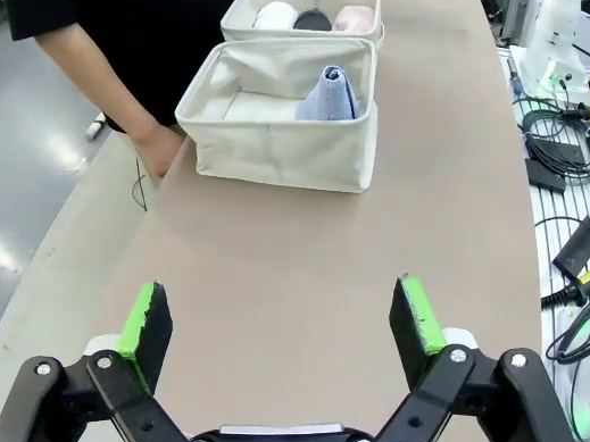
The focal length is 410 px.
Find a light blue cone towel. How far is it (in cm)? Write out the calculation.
Location: (331, 100)
Endpoints: (326, 67), (326, 119)
Size in the image = 119 - 67 = 52 px
Actual size: about 6.7 cm
Depth = focal length * actual size / size in the image = 410 * 6.7 / 52 = 52.8 cm
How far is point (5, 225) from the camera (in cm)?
181.5
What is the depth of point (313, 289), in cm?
52.0
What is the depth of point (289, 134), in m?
0.54
